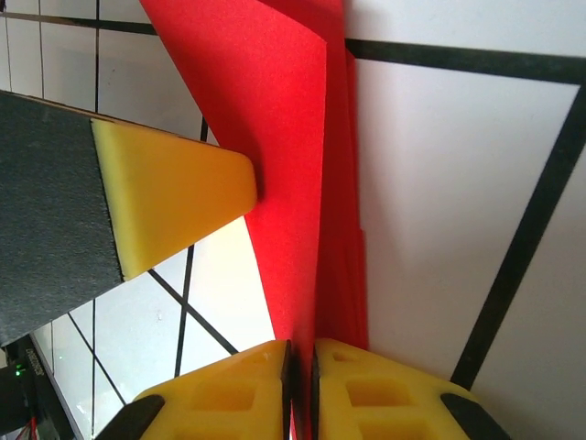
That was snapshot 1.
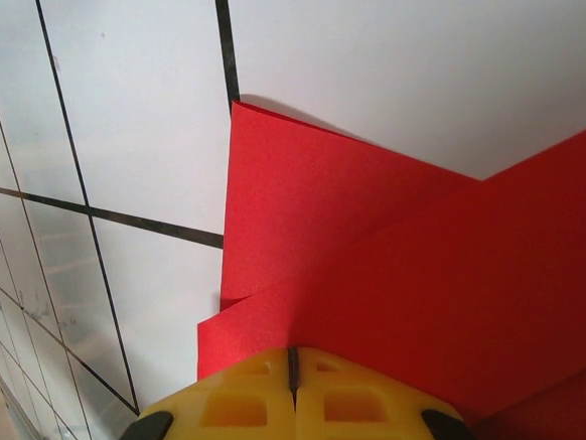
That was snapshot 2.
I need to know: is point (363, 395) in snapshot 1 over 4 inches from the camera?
nope
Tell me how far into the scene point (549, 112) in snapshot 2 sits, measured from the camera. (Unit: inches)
1.9 inches, roughly.
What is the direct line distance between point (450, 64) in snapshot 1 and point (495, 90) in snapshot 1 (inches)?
Close to 0.4 inches.
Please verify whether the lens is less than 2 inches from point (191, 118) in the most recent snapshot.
nope
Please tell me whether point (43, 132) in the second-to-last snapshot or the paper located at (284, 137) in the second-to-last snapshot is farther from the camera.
My answer is the paper located at (284, 137) in the second-to-last snapshot.
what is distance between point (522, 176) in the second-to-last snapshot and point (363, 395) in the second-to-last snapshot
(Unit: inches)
Looks like 2.0 inches.
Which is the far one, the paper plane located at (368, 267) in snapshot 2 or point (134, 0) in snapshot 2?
Point (134, 0) in snapshot 2 is the more distant one.
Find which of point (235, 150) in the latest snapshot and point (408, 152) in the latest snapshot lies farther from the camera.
The farther one is point (235, 150) in the latest snapshot.
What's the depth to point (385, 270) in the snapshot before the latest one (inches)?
I'd say 3.2 inches.
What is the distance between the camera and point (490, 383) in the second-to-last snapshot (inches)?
The depth is 2.7 inches.
